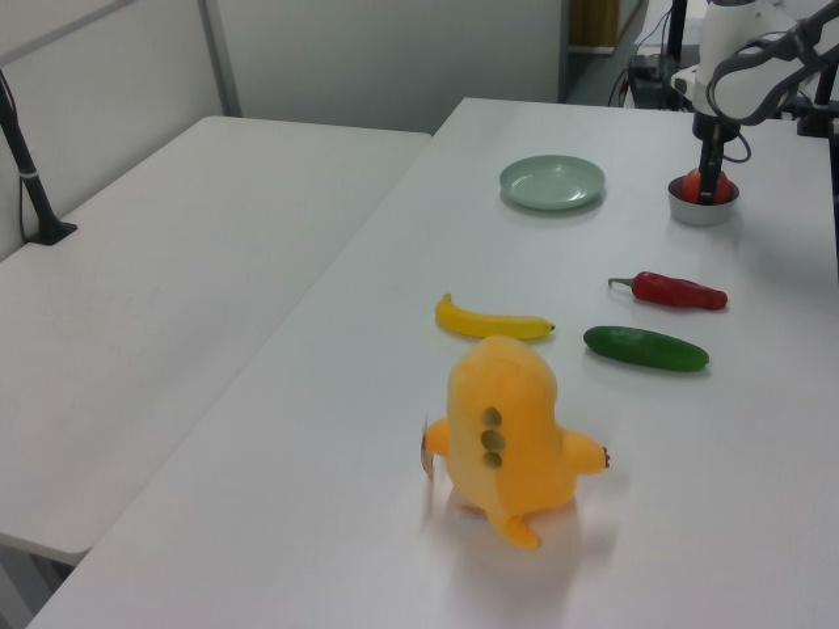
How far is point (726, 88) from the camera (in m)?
1.101
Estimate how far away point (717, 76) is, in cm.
111.7
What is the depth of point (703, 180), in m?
1.312
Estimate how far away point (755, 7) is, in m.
1.127
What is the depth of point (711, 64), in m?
1.199
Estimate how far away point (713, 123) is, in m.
1.270
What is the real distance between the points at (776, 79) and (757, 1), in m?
0.151
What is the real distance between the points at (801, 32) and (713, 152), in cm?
31.5
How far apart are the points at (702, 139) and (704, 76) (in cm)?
11.3
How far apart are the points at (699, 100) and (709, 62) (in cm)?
7.0
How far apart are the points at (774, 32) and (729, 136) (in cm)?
19.3
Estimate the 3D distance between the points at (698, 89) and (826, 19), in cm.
27.6
